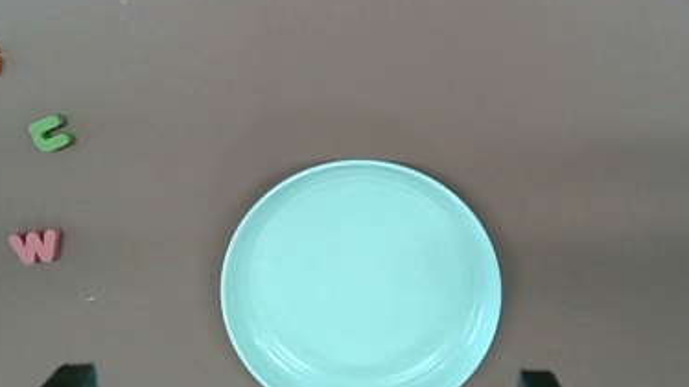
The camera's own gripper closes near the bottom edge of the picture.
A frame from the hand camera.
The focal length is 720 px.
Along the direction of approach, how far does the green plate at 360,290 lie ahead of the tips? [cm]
About 34.8 cm, forward only.
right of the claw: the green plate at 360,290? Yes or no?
yes
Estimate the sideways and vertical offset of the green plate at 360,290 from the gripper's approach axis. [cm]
It's 1.4 cm right and 10.1 cm down in the gripper's frame.
